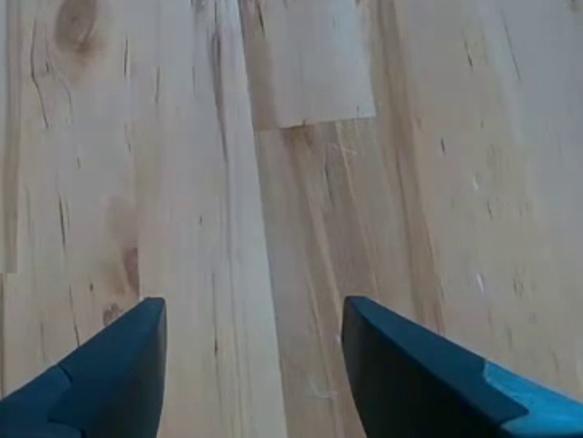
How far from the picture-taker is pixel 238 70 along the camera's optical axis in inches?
7.76

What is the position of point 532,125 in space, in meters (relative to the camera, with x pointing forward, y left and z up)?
(0.195, -0.081, 0.032)

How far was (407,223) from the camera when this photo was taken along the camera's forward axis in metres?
0.182

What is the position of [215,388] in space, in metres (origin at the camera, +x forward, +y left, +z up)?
(0.163, 0.024, -0.054)

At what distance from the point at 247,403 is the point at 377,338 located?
0.283ft

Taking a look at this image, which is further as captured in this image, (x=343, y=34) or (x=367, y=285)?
(x=343, y=34)

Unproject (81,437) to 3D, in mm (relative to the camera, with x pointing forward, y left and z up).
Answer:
(54, 23, -24)

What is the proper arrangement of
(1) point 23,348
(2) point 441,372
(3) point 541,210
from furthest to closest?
(3) point 541,210 > (1) point 23,348 > (2) point 441,372

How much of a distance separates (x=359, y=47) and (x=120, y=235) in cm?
11.2

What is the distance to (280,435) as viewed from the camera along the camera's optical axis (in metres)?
0.161

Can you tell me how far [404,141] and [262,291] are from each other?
73 mm

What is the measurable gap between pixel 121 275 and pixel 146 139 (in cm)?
5.1

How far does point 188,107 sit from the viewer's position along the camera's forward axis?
0.630 ft

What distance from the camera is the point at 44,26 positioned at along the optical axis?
0.658 feet

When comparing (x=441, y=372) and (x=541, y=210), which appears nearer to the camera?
(x=441, y=372)

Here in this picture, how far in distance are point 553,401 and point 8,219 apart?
0.173m

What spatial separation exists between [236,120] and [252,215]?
0.121ft

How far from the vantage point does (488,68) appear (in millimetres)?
201

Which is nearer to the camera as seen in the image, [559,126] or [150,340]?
[150,340]

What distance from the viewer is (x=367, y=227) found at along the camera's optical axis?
0.181m

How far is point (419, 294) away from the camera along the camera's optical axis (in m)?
0.175

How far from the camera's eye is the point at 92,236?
17.6 centimetres

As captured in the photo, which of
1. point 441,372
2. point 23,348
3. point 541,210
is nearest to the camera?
point 441,372
